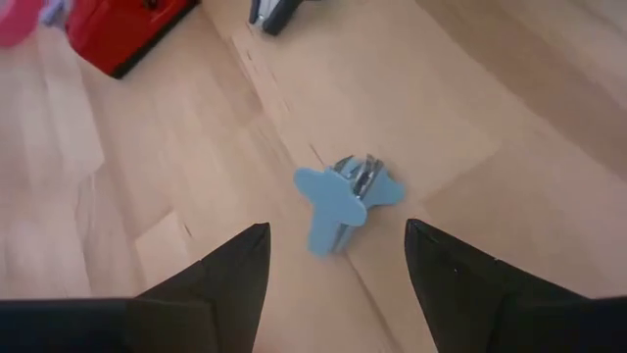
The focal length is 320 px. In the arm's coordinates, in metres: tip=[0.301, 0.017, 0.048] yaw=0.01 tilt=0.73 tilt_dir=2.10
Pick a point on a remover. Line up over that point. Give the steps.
Remover: pixel (349, 200)
Spot straight below the gripper: (379, 242)
Error right in the picture ≈ -0.003 m
Error up in the picture ≈ 0.014 m
Picture right, in the arm's axes = (cos(yaw), sin(yaw)) = (cos(0.01), sin(0.01)) = (1.000, 0.010)
Picture up, in the arm's axes = (-sin(yaw), cos(yaw)) = (-0.010, 1.000)
Move = error right × picture right + error up × picture up = -0.003 × (1.000, 0.010) + 0.014 × (-0.010, 1.000) = (-0.003, 0.014) m
Goal = tip + move = (0.301, 0.017) + (-0.003, 0.014) = (0.298, 0.031) m
Length of the move = √((-0.003)² + 0.014²) = 0.014 m
Lined up already (within 0.02 m)? 0.014 < 0.02, so yes
